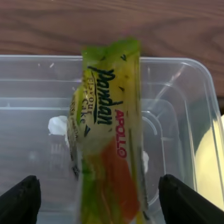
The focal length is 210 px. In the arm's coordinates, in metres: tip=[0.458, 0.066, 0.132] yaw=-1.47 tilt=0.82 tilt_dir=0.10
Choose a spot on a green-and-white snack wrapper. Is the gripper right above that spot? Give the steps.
Green-and-white snack wrapper: at (106, 126)
Where the gripper would land: (96, 187)
Error right in the picture ≈ 0.006 m
Error up in the picture ≈ 0.036 m
Picture right, in the arm's axes = (cos(yaw), sin(yaw)) = (cos(-1.47), sin(-1.47)) = (0.101, -0.995)
Picture up, in the arm's axes = (-sin(yaw), cos(yaw)) = (0.995, 0.101)
Move = error right · picture right + error up · picture up = 0.006 · (0.101, -0.995) + 0.036 · (0.995, 0.101) = (0.036, -0.002) m
Target = tip + move = (0.458, 0.066) + (0.036, -0.002) = (0.494, 0.064) m
Length of the move = √(0.036² + (-0.002)²) = 0.036 m
Lined up (within 0.02 m)? 0.036 ≥ 0.02, so no
